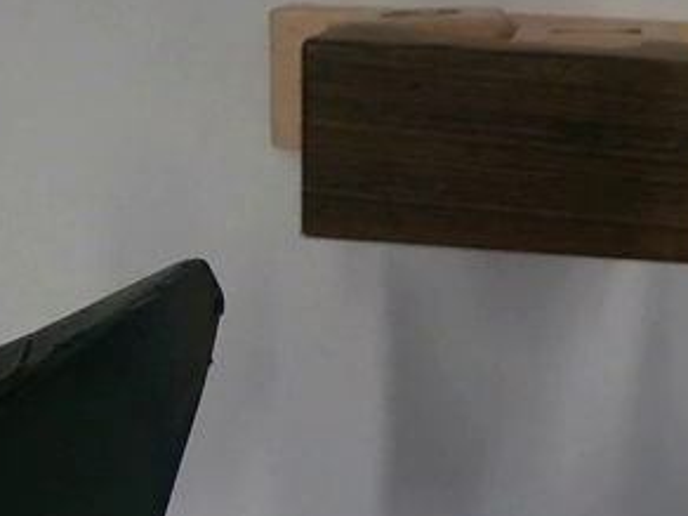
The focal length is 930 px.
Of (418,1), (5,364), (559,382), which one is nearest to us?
(5,364)

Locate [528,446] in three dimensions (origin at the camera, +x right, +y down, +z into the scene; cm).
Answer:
(4.5, 4.6, 22.5)

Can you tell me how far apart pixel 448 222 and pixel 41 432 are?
0.191 ft

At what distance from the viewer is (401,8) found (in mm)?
198

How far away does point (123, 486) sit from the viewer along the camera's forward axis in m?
0.13

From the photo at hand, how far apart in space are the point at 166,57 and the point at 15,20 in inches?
1.38

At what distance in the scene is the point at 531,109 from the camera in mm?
125

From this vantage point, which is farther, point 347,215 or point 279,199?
point 279,199

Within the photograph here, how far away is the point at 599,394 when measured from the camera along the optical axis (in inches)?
8.53

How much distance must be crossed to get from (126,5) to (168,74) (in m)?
0.02

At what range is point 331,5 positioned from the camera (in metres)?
0.20

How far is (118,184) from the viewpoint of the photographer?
0.23m

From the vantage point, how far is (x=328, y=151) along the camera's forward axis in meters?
0.13

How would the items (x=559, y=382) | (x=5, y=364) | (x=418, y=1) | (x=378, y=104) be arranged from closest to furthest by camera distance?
(x=5, y=364) → (x=378, y=104) → (x=418, y=1) → (x=559, y=382)

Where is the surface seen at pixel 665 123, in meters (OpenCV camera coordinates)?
(0.044, -0.018, 0.121)

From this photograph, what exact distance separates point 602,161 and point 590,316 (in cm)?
9.3

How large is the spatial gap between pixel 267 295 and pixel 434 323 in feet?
0.13

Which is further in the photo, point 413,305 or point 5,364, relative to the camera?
point 413,305

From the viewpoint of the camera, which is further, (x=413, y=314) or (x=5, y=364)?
(x=413, y=314)

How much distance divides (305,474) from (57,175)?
9.3 cm

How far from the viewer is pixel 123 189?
0.23 metres

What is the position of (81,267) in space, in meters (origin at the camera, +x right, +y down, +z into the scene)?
(-0.061, 0.002, 0.235)

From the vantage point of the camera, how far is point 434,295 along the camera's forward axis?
21.8 centimetres
